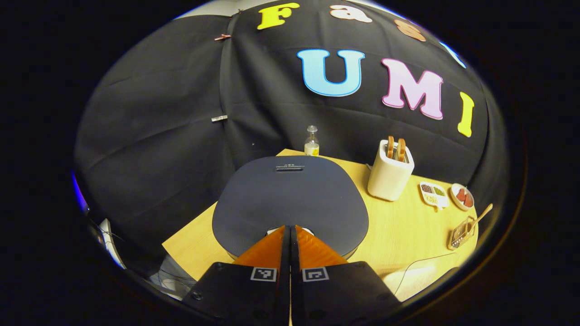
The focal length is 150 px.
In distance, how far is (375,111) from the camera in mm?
547

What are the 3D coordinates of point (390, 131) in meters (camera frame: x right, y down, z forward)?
(0.484, -0.187, 0.562)

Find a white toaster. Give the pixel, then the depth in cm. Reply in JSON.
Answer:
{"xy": [391, 176], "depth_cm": 37.3}

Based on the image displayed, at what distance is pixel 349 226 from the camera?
0.14 m

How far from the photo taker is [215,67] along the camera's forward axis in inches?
24.29

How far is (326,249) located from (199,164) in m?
0.86

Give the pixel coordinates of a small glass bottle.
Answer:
[311, 142]

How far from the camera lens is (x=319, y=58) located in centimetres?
50.8

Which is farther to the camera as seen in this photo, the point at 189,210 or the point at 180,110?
the point at 189,210

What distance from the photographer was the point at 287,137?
80.8 cm

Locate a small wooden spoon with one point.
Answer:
(482,215)

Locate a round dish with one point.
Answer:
[462,197]

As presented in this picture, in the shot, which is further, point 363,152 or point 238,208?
point 363,152

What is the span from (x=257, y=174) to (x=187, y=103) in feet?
2.40

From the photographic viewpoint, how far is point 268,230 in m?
0.13

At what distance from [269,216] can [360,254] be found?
29.7cm

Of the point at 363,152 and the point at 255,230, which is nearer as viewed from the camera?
the point at 255,230

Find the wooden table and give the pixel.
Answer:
(408,235)

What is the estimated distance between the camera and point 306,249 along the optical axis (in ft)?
0.31

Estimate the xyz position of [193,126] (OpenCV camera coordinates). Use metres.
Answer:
(-0.538, -0.249, 0.646)

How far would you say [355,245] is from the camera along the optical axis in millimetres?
115

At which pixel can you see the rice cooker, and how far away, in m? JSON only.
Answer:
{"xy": [290, 194], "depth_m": 0.178}

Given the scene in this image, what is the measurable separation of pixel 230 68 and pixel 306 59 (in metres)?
0.50
